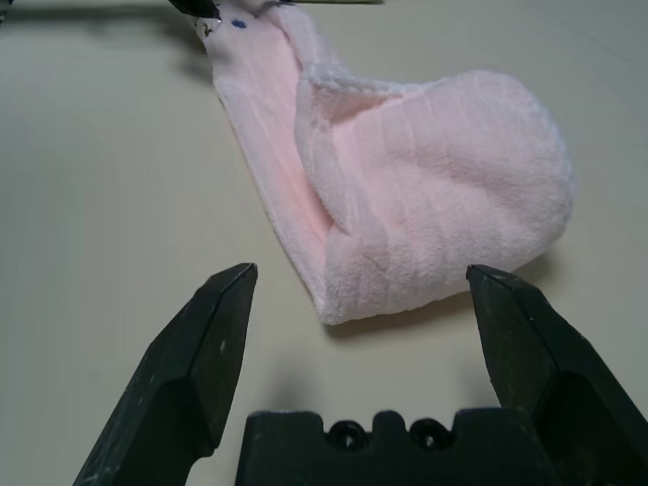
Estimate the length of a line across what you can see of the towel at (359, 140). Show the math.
Physical size ≈ 14.0 cm
Edges: (257, 183), (511, 78)
Size in pixels = √((511 - 257)² + (183 - 78)²) = 275 px
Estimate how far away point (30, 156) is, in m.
0.225
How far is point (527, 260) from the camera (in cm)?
18.0
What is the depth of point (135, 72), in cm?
30.1
